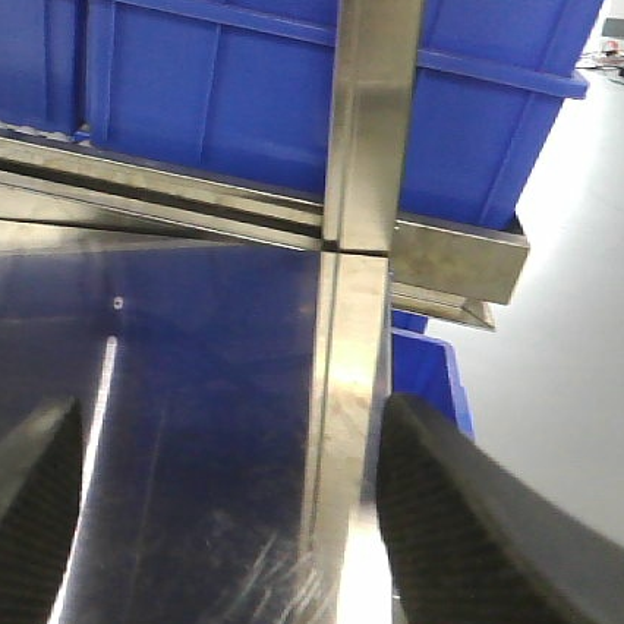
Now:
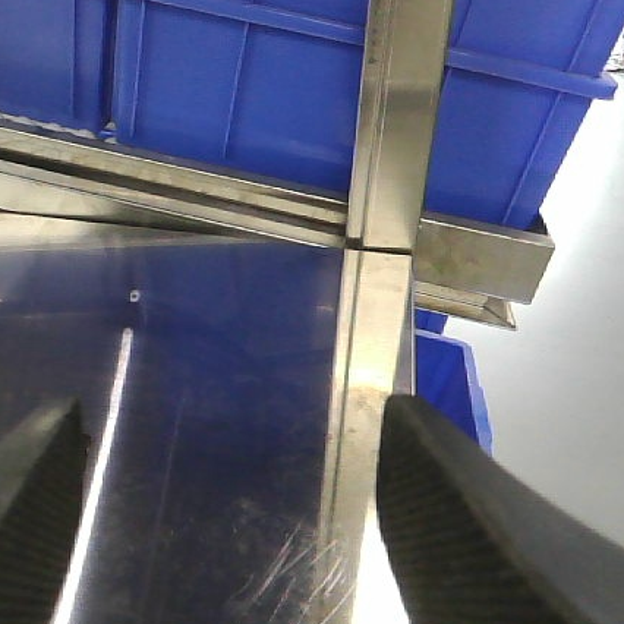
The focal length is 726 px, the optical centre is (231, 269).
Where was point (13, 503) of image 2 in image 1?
on the gripper
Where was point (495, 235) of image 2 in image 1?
[471, 235]
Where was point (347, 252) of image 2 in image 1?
[324, 255]
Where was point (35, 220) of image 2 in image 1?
[9, 225]
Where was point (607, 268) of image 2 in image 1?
[584, 262]
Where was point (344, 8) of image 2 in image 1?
[316, 8]
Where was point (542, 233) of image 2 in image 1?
[518, 233]
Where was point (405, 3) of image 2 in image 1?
[376, 5]
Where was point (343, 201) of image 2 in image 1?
[319, 203]
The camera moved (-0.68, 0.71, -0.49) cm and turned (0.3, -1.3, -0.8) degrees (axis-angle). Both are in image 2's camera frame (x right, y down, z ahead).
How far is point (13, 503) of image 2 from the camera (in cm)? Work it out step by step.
Match in image 1: it moves with the camera, so can't triangulate
Depth by eye ≈ 8.5 cm
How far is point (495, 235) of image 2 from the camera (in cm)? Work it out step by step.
Match in image 1: (471, 235)
Lens distortion: small
Corrected for the turn = (471, 235) rotated by (-0.3, 1.3, 0.8) degrees = (490, 242)
Shift in y = 242 - 235 = 7 px, too small to triangulate
Depth by eye ≈ 69.5 cm
